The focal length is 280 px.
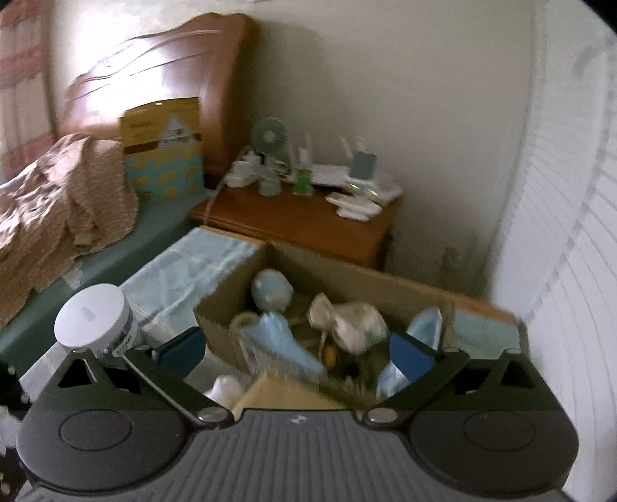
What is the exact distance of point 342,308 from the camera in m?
0.304

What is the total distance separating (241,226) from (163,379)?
0.604 metres

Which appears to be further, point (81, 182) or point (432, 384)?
point (81, 182)

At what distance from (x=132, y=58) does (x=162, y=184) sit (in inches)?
31.72

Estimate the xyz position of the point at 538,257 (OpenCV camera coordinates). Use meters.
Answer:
(0.440, -0.016, 0.396)

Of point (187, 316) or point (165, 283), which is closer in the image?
point (187, 316)

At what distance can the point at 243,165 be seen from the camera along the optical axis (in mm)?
803

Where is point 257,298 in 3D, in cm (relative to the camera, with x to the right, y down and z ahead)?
(-4.6, 3.5, 31.1)

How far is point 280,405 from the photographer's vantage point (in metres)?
0.191

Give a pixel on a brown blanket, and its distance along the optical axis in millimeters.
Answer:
(58, 193), 591 millimeters

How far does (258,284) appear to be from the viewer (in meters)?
0.314

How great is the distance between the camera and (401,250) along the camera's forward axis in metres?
0.940

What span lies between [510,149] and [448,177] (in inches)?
8.56

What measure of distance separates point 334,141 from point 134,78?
953 mm

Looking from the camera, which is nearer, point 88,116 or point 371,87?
point 371,87

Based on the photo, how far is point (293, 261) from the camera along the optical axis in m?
0.339

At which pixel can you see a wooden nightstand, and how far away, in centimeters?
[309,220], 65.6 centimeters

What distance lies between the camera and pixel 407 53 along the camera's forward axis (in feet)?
1.969

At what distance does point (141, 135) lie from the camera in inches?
26.54
